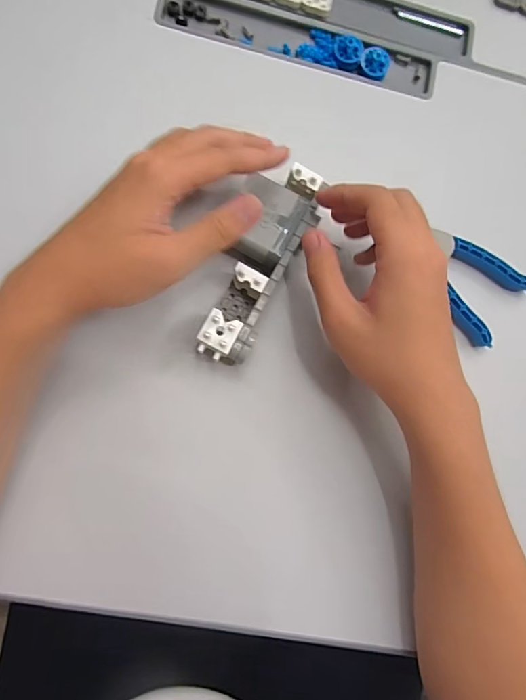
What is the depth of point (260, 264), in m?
0.305
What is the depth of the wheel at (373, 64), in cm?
37.4
